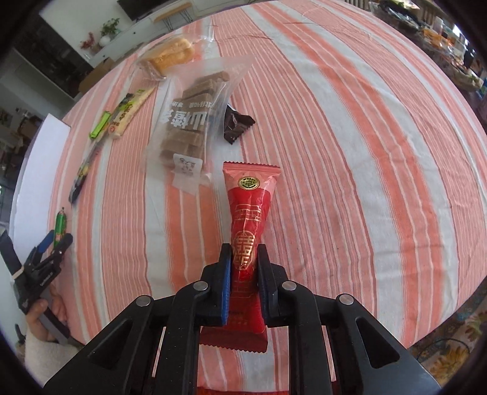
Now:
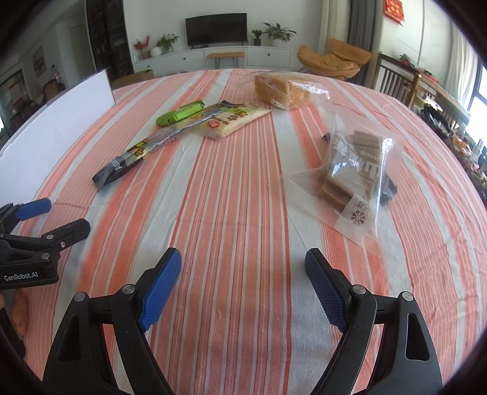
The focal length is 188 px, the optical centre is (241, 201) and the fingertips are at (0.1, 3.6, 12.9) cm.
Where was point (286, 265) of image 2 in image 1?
[143, 223]
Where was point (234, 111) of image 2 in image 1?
[124, 108]
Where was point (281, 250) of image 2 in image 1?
[141, 212]
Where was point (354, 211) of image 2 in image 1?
[182, 166]
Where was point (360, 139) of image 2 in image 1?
[192, 90]
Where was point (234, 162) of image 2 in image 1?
[125, 153]
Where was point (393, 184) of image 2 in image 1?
[242, 116]
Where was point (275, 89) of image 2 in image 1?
[148, 70]
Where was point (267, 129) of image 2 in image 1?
[149, 108]
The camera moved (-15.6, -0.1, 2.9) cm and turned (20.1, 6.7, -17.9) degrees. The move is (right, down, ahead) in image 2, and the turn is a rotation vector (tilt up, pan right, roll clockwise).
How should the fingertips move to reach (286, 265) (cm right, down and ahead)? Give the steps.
Same point in image 1: (143, 223)
Lens distortion: too large to triangulate
Depth by eye ≈ 11.6 cm
Right of the camera ≈ 3.0 cm
Down from the camera ≈ 4.2 cm
From the fingertips = (right, down, depth) − fingertips = (3.0, 4.2, 11.6) − (0.1, 3.6, 12.9) = (2.9, 0.6, -1.3) cm
Between the fingers? maybe
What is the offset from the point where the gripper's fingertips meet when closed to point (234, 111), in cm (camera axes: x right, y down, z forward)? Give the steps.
Same point in image 1: (124, 108)
Lens distortion: too large to triangulate
Depth by eye ≈ 21.5 cm
Right of the camera ≈ -0.8 cm
Down from the camera ≈ -11.1 cm
From the fingertips = (right, down, depth) − fingertips = (-0.8, -11.1, 21.5) − (0.1, 3.6, 12.9) = (-0.9, -14.7, 8.6) cm
Between the fingers? no
